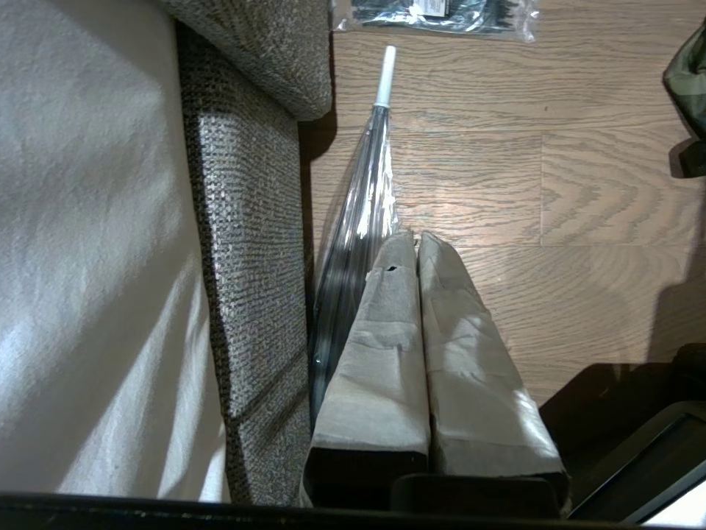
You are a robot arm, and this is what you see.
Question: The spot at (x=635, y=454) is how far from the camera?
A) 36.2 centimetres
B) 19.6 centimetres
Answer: A)

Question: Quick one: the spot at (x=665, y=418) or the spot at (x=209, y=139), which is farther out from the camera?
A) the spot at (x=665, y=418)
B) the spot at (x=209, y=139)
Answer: A)

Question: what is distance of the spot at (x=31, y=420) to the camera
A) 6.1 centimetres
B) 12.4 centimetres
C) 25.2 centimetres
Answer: B)

